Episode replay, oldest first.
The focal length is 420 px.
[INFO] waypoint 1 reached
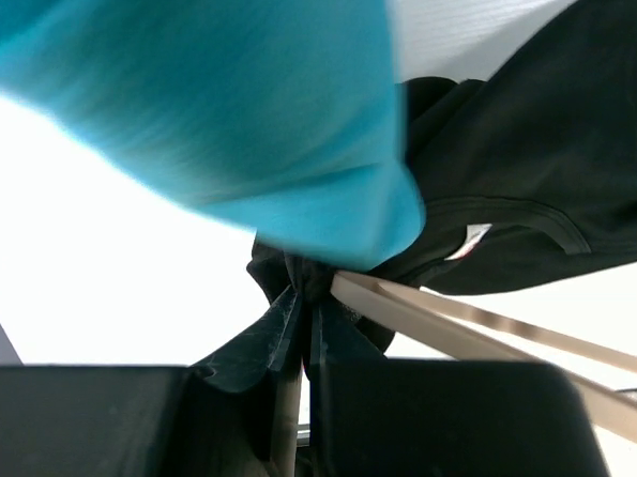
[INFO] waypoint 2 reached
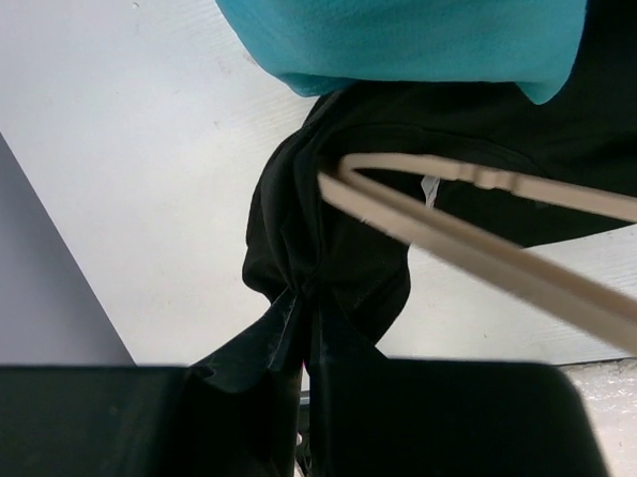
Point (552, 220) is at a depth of 0.297 meters.
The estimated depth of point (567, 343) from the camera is 0.362 meters.
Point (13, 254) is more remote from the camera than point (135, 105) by 0.060 meters.
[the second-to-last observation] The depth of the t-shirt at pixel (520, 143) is 0.240 meters.
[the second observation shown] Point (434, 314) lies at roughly 0.381 meters from the camera.
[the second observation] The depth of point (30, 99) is 0.387 meters.
